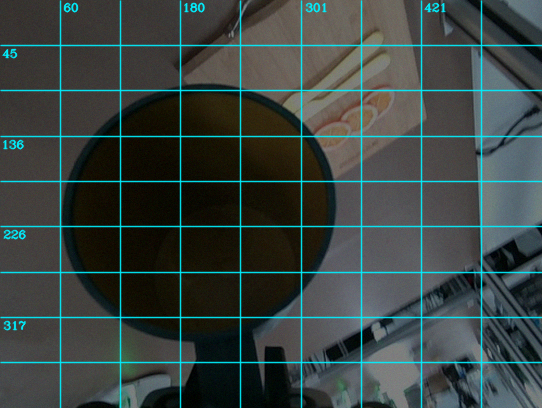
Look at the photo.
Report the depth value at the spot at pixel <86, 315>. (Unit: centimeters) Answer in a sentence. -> In camera coordinates, the spot at pixel <86, 315> has a depth of 73.7 cm.
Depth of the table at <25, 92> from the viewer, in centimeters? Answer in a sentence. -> From the lens, the table at <25, 92> is about 39.4 cm away.
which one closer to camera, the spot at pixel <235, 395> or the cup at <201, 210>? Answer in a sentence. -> In the depth comparison of the spot at pixel <235, 395> and the cup at <201, 210>, the closer one is the spot at pixel <235, 395>.
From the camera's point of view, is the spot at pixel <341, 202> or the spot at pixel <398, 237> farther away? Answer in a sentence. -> Between the spot at pixel <398, 237> and the spot at pixel <341, 202>, the more distant from the lens is the spot at pixel <398, 237>.
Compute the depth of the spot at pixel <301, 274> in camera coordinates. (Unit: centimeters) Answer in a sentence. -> The spot at pixel <301, 274> lies at roughly 17.7 cm from the camera.
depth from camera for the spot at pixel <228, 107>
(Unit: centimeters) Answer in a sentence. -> Relative to the camera, the spot at pixel <228, 107> sits at a depth of 13.8 cm.
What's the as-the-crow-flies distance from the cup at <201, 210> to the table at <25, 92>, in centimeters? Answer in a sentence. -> The distance separating the cup at <201, 210> and the table at <25, 92> is roughly 29.8 cm.
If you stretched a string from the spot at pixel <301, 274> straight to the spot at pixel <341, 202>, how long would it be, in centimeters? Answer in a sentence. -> Measured in 3D, the distance from the spot at pixel <301, 274> to the spot at pixel <341, 202> is 63.1 cm.
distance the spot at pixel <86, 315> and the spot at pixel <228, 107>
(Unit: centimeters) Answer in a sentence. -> Measured in 3D, the distance from the spot at pixel <86, 315> to the spot at pixel <228, 107> is 71.6 cm.
